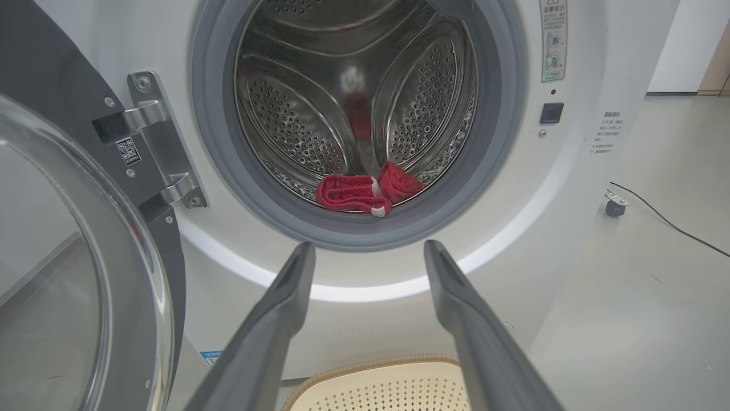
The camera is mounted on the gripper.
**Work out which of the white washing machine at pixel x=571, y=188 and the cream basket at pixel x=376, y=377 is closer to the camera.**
the white washing machine

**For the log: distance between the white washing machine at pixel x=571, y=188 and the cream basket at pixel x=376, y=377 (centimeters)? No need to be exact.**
approximately 33 cm

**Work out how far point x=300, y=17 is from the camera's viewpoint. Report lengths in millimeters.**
approximately 500 mm

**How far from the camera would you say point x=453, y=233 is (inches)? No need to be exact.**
approximately 13 in

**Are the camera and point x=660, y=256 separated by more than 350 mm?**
yes

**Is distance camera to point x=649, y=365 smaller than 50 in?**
yes

